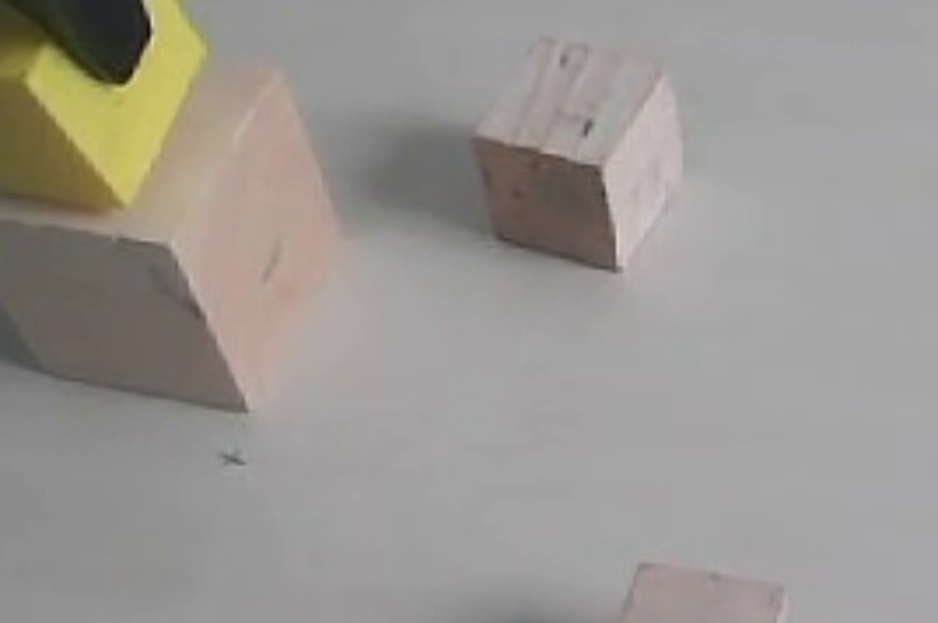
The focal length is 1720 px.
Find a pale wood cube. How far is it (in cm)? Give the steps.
Position in the image: (579, 148)
Edge pixels: (483, 125), (679, 180)
Apparent size = sqrt((679 - 483)^2 + (180 - 125)^2) = 204 px
Real size ≈ 7.0 cm
Distance from the camera = focal length * real size / apparent size = 1720 * 7.0 / 204 = 59.0 cm
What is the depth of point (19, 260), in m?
0.531
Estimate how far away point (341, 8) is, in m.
0.682
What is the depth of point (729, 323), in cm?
54.9
